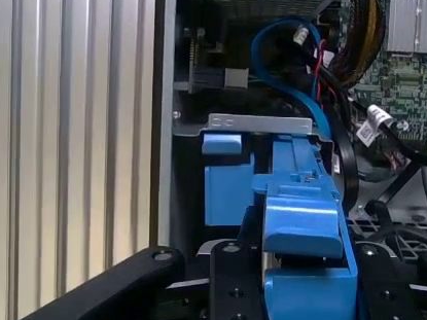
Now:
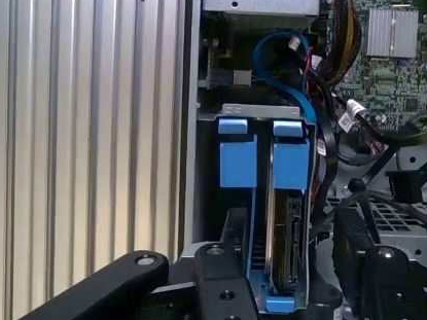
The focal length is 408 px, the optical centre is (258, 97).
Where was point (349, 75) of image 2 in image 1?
[366, 75]
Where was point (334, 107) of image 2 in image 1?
[351, 114]
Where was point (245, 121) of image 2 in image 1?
[238, 138]
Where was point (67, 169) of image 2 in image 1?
[32, 184]
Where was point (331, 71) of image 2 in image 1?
[347, 70]
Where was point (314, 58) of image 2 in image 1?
[326, 53]
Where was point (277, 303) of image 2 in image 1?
out of view
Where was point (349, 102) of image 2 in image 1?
[371, 109]
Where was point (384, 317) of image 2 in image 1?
on the gripper
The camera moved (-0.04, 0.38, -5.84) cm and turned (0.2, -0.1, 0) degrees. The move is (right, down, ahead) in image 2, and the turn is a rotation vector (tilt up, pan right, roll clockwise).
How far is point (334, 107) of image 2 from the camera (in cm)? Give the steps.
In image 1: (351, 114)
Lens distortion: small
Without the rotation = (351, 114) rotated by (-0.2, 0.1, 0) degrees = (352, 115)
Disparity in x = 352 - 334 = 18 px
Pixels from centre = 352 - 258 = 94 px
Depth = (focal length × move right - pixels from centre × move ahead) / disparity = (408 × (-0.04) - 94 × (-5.84)) / 18 = (-16.32 - (-548.96)) / 18 = 532.64 / 18 = 29.6 cm
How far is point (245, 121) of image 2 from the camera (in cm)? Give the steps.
In image 1: (238, 138)
Lens distortion: small
Without the rotation = (238, 138) rotated by (-0.2, 0.1, 0) degrees = (239, 139)
Disparity in y = 139 - 121 = 18 px
Pixels from centre = 139 - 97 = 42 px
Depth = (focal length × move down - pixels from centre × move ahead) / disparity = (408 × 0.38 - 42 × (-5.84)) / 18 = (155.04 - (-245.28)) / 18 = 400.32 / 18 = 22.2 cm
